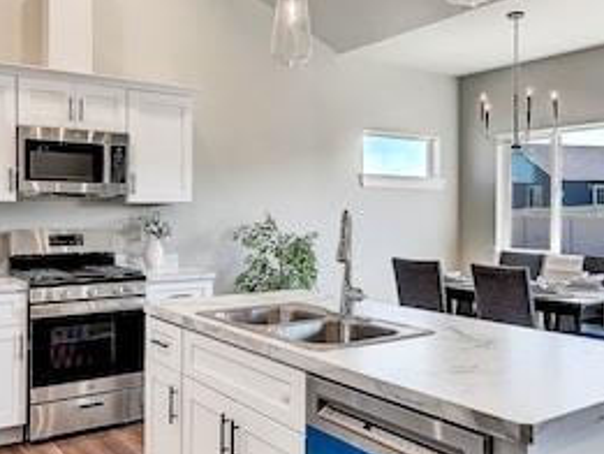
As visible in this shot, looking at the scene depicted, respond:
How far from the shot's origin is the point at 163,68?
16.4ft

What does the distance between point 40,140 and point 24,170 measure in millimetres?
216

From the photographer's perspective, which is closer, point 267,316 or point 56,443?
point 267,316

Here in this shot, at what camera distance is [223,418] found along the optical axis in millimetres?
2203

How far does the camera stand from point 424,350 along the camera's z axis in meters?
1.89

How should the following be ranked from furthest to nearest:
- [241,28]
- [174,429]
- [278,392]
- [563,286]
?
[241,28]
[563,286]
[174,429]
[278,392]

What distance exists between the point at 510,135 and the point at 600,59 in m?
1.03

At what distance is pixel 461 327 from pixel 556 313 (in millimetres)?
2353

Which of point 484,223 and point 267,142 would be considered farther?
point 484,223

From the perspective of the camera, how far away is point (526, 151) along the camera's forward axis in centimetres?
657

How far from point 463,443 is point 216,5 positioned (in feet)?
15.3

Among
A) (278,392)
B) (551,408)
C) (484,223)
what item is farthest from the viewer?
(484,223)

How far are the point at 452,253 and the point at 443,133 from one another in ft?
4.24

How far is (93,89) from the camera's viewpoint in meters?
4.21

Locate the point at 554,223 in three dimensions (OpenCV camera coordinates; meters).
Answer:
(2.37, -0.02, 6.31)

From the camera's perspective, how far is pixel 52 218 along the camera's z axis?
4.34 meters

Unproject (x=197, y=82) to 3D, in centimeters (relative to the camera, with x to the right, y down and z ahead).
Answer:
(-86, -117, 519)

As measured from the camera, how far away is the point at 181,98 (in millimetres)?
4656

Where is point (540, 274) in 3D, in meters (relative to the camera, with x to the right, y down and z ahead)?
(1.92, 0.40, 5.38)

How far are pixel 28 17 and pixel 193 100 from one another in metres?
1.25

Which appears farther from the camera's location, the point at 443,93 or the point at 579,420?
the point at 443,93

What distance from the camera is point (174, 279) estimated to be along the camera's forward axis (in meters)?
4.33

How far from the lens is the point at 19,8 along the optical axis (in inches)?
168
